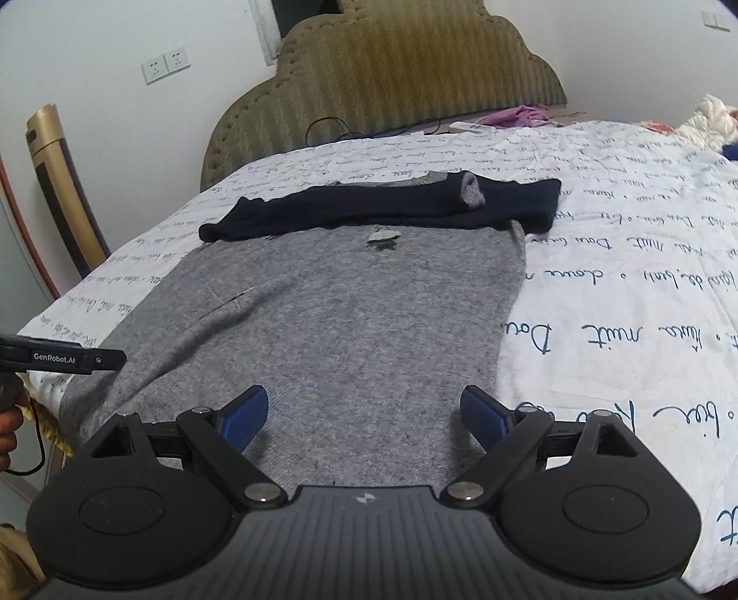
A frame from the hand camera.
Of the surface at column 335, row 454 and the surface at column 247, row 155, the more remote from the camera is the surface at column 247, row 155.
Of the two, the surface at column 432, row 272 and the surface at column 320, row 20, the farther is the surface at column 320, row 20.
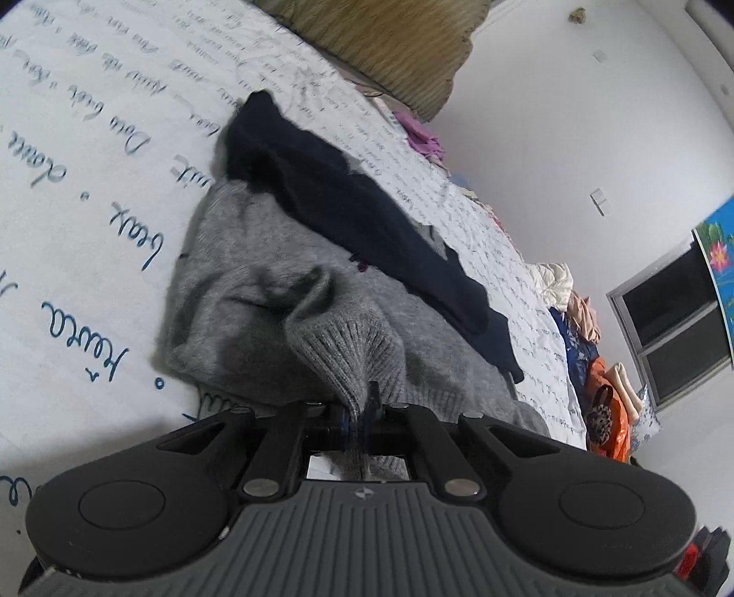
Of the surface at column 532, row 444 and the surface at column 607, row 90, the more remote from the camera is the surface at column 607, row 90.
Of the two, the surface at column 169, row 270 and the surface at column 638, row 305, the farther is the surface at column 638, row 305.
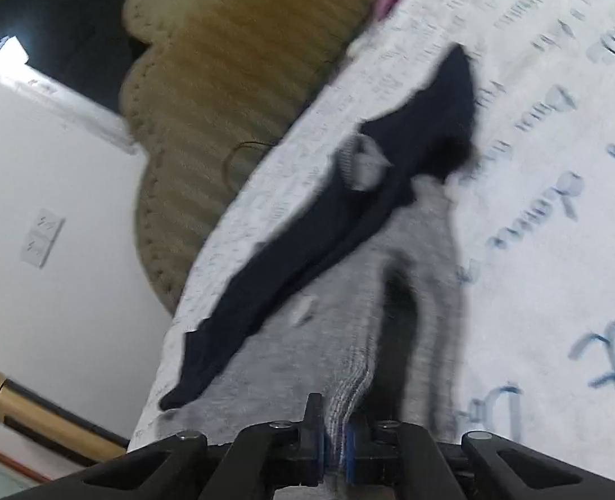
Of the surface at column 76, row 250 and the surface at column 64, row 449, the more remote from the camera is the surface at column 76, row 250.
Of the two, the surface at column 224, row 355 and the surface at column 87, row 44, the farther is the surface at column 87, row 44.
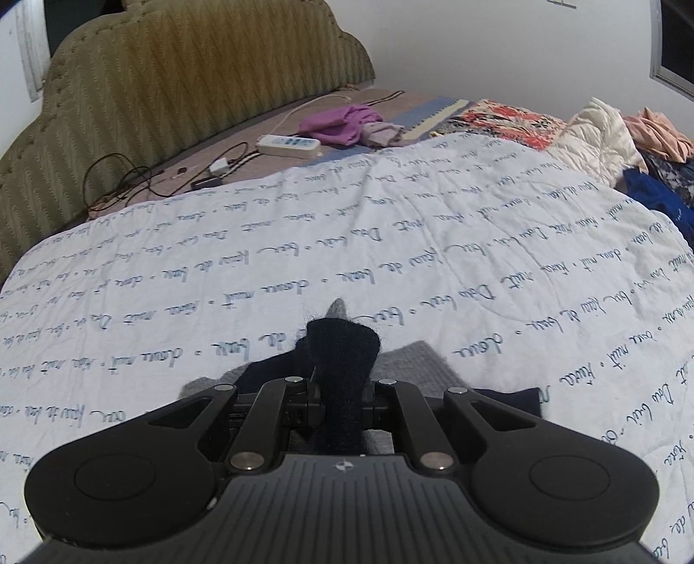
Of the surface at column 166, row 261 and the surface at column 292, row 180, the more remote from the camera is the surface at column 292, row 180.
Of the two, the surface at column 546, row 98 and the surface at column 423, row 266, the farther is the surface at column 546, row 98.
